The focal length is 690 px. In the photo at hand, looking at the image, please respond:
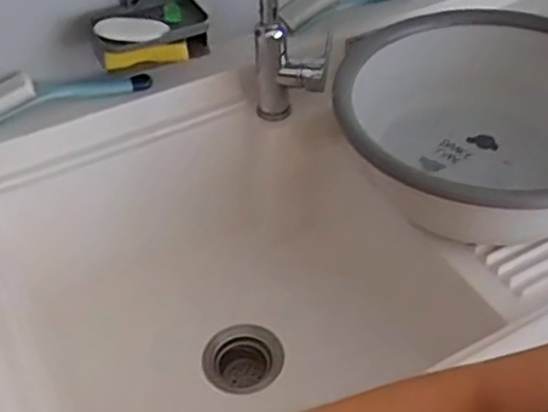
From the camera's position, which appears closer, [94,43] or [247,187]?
[94,43]

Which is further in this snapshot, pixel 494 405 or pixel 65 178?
pixel 65 178

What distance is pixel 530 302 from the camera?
0.711m

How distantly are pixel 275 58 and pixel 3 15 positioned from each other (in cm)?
32.6

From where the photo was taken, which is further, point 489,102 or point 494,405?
point 489,102

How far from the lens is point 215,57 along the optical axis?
94.0 cm

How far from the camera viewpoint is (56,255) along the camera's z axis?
90.2 cm

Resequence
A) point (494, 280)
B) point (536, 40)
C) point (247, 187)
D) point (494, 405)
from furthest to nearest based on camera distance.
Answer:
point (247, 187)
point (536, 40)
point (494, 280)
point (494, 405)

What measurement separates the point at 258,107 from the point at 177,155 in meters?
0.128

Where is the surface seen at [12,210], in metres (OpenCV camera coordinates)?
(-0.326, 0.006, 0.876)

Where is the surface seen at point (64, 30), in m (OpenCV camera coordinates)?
(-0.255, -0.213, 0.858)

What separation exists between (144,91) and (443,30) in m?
0.398

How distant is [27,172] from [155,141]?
16.5 cm

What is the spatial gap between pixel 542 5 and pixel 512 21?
243 millimetres

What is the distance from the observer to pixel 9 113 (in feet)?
2.828

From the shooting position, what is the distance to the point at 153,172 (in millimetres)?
939

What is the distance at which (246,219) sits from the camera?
987 millimetres

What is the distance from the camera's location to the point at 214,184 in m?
0.961

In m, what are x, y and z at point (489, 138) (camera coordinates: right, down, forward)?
(0.283, -0.088, 0.893)

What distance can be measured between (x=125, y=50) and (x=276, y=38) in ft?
0.605

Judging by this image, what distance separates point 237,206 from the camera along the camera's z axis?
3.208ft

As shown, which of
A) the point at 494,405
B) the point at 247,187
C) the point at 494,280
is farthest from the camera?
the point at 247,187

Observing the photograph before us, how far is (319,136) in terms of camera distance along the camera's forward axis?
928mm
